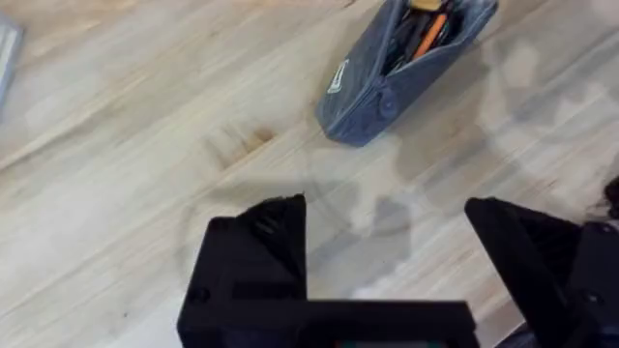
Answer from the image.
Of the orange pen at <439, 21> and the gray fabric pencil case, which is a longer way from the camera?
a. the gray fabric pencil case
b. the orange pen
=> b
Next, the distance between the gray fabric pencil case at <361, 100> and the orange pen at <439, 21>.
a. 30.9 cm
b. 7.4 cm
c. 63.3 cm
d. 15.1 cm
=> d
